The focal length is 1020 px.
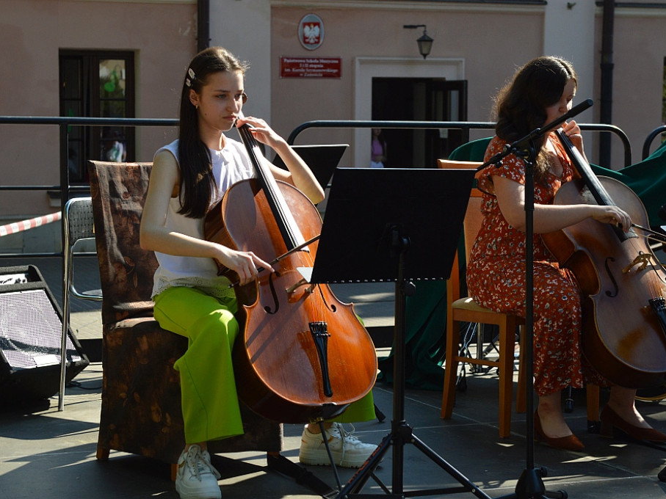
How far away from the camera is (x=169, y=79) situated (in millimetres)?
12072

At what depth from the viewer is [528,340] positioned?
307 cm

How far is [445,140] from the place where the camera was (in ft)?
42.8

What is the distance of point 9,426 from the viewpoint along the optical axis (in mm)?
4217

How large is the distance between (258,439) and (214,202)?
0.82 meters

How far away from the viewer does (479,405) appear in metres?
4.64

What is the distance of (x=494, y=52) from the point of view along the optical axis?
1332 centimetres

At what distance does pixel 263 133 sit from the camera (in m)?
3.66

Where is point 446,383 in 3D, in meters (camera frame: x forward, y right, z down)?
(4.38, 0.48, 0.57)

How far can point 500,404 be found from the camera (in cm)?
404

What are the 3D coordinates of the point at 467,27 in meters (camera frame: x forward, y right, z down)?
(13.19, 1.73, -2.86)

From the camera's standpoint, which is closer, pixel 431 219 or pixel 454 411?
pixel 431 219

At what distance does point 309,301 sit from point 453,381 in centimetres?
136

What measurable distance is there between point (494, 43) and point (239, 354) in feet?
35.6

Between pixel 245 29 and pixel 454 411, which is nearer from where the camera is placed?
pixel 454 411

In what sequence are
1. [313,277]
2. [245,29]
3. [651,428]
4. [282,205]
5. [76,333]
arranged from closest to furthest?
[313,277], [282,205], [651,428], [76,333], [245,29]

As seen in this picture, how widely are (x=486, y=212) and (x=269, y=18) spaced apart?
28.5 ft

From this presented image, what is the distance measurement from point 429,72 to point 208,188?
10.0 meters

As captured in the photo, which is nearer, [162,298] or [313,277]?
[313,277]

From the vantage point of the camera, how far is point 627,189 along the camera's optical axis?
402 cm

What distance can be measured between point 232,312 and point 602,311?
1.30 metres

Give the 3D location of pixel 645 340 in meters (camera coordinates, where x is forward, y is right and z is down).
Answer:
(3.62, 1.10, 0.32)

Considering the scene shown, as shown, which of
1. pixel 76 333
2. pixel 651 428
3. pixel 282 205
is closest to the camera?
pixel 282 205
